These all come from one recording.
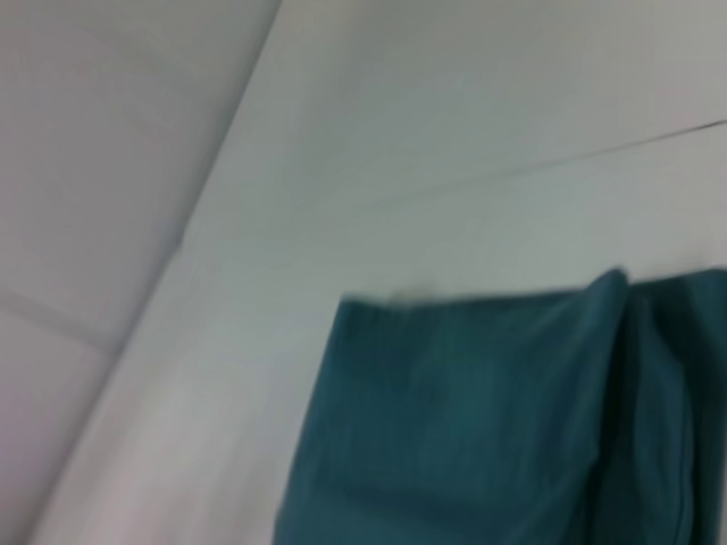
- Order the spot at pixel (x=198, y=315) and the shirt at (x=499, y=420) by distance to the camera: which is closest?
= shirt at (x=499, y=420)
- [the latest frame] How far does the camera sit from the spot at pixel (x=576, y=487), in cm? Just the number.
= 34.4
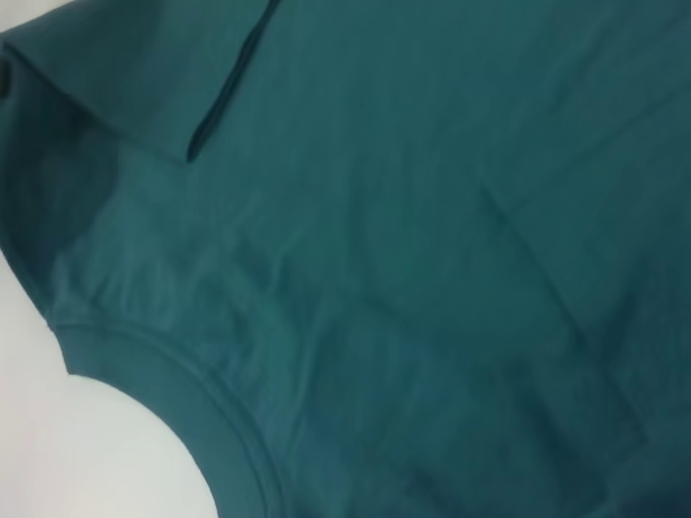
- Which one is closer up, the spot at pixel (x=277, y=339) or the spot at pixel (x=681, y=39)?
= spot at pixel (x=681, y=39)
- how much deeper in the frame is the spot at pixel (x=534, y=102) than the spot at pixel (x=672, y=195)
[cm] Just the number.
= 4.1
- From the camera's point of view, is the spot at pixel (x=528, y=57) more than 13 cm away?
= Yes
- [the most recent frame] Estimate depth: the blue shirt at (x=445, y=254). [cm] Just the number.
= 26.2
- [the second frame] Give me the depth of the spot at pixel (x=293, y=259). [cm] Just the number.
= 30.4
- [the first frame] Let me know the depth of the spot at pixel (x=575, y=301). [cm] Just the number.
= 40.2
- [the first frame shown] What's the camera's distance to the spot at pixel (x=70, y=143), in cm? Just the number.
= 85.4
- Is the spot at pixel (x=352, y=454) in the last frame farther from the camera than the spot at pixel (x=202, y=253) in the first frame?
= No
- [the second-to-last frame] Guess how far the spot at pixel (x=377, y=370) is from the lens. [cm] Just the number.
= 49.9
